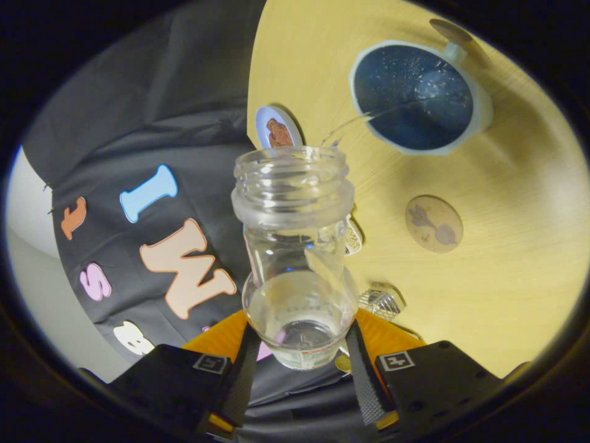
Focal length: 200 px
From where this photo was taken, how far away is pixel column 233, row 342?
roughly 0.087 m

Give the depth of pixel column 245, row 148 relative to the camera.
roughly 0.747 m

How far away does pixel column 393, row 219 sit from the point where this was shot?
roughly 0.287 m

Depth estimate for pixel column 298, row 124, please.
roughly 0.382 m

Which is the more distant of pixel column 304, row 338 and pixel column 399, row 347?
pixel column 304, row 338

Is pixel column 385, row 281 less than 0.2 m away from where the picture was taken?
no

